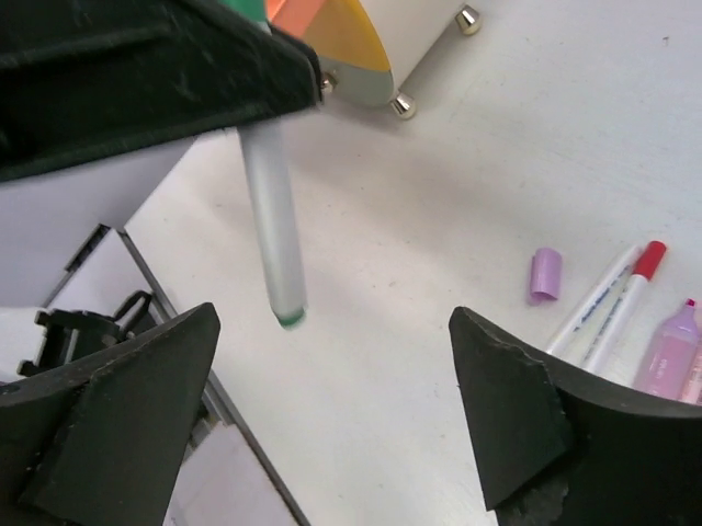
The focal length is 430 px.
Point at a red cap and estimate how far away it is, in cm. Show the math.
Position in the image: (647, 263)
Endpoints: (641, 275), (658, 241)
Apparent size = √((658 − 641)² + (275 − 241)²) = 38 px
True size ≈ 2.8 cm
Distance from the camera = focal length × true size ÷ apparent size = 430 × 2.8 ÷ 38 = 31.7 cm
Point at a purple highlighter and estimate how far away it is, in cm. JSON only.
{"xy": [664, 369], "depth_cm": 28.1}
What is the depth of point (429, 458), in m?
0.340
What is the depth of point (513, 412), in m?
0.087
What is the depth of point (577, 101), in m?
0.398
